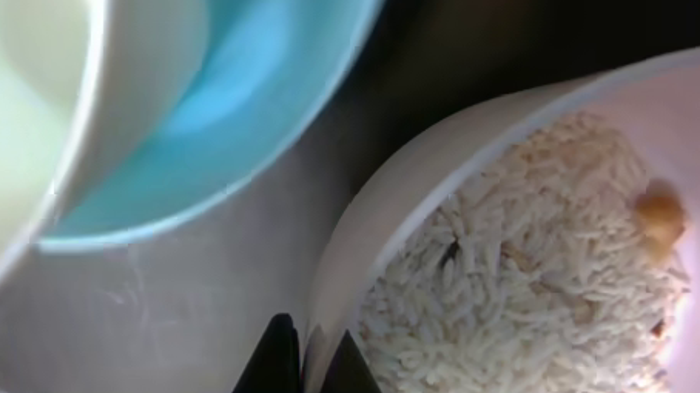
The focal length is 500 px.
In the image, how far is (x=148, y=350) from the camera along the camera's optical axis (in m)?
0.148

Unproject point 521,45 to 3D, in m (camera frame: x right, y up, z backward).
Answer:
(0.044, 0.039, -0.133)

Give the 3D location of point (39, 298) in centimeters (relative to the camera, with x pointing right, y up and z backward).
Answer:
(-9.3, -3.1, -14.2)

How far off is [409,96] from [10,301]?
0.433 feet

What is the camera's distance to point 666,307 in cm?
14.3

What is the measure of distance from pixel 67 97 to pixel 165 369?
85mm

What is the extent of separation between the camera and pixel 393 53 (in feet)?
0.430

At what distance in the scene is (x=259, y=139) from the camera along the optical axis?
0.131 m

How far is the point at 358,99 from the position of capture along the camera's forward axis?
13.3cm

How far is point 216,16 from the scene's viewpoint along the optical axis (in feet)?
0.408

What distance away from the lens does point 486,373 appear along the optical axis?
0.139m

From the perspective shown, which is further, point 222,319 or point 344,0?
point 222,319

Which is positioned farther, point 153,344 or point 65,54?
point 153,344

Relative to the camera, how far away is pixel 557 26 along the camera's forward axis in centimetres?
13.3

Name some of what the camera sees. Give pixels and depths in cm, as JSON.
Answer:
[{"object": "light-blue bowl", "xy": [241, 70], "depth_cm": 12.8}]

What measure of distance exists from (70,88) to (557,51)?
0.129 meters

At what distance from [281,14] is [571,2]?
7.4 centimetres
